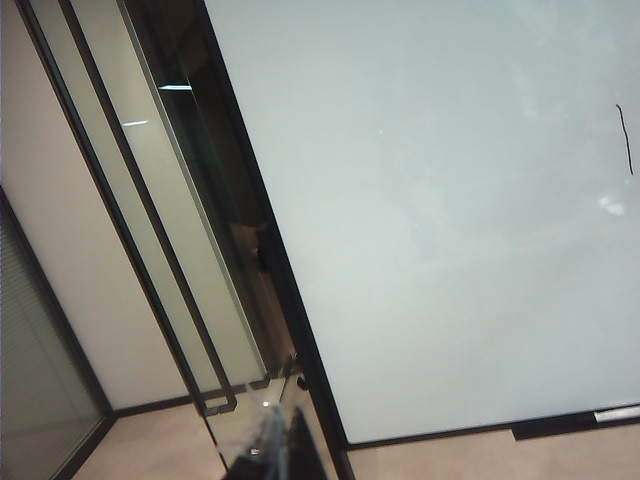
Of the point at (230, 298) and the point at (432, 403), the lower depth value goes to the point at (432, 403).
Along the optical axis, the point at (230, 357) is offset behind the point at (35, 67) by 0.48 m.
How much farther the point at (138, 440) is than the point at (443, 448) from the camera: 0.65 m.
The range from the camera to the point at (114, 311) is 2.36 m.
